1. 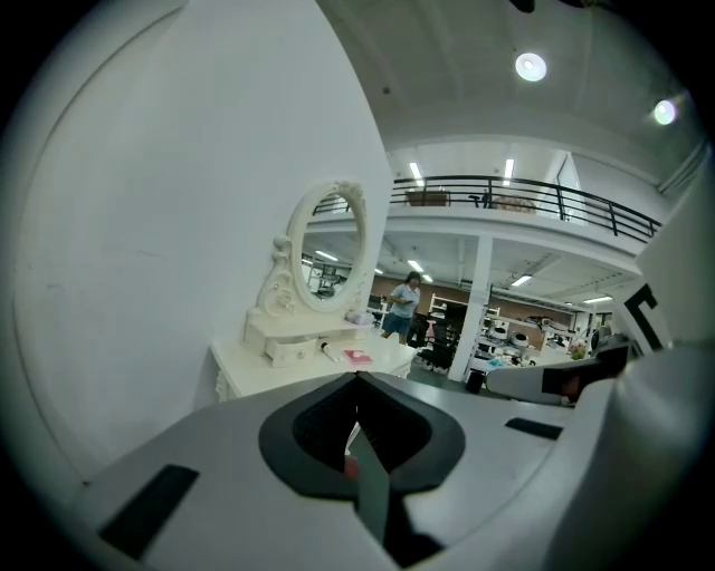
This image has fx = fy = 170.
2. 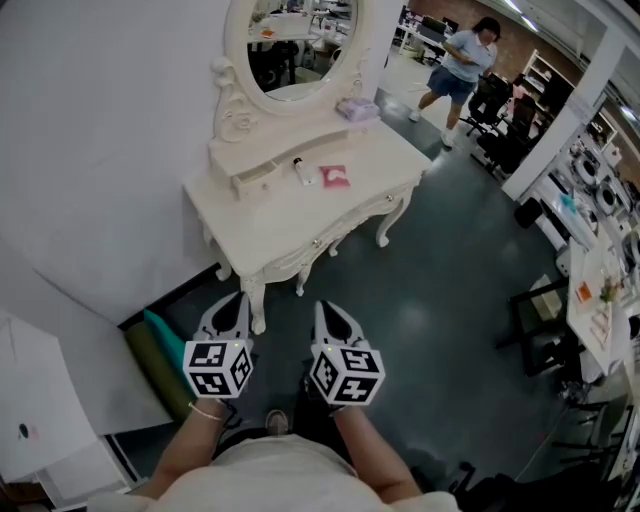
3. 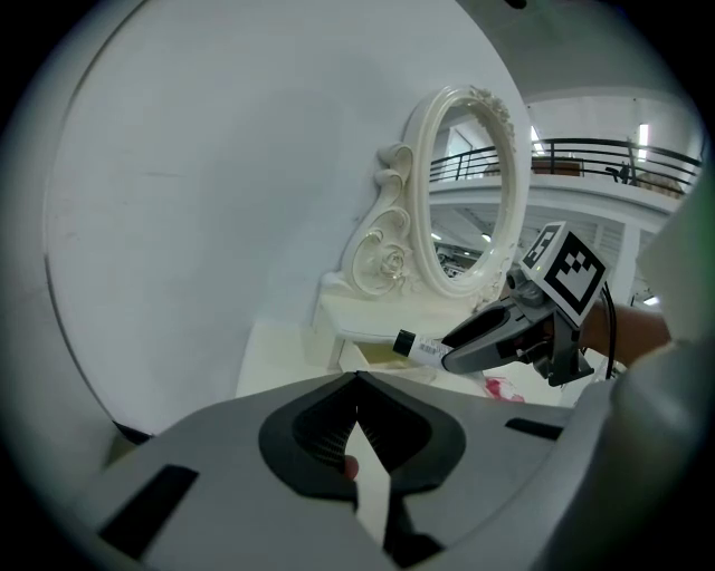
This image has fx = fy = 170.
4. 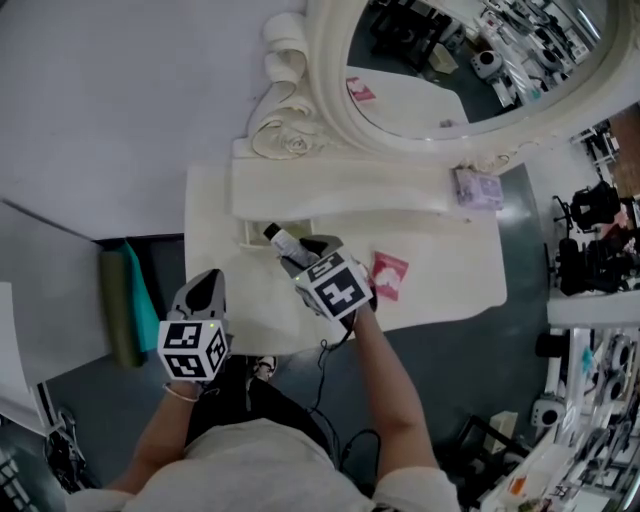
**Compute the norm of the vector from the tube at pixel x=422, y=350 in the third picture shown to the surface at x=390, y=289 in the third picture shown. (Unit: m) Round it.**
0.2 m

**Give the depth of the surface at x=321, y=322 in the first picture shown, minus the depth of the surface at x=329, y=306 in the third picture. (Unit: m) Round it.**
0.5 m

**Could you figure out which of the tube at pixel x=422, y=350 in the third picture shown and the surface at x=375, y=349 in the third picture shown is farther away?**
The surface at x=375, y=349 in the third picture shown

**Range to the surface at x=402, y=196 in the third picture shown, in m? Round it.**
0.3 m

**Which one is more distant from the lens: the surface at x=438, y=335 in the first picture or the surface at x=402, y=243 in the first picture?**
The surface at x=402, y=243 in the first picture

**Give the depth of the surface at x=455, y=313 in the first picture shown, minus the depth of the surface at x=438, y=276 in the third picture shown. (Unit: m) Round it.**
3.2 m

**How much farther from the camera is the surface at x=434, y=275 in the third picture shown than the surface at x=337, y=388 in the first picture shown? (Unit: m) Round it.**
0.3 m

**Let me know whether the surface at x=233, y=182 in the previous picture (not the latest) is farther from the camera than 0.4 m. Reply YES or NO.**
NO

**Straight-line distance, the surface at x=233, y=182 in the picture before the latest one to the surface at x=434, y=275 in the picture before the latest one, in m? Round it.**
0.5 m

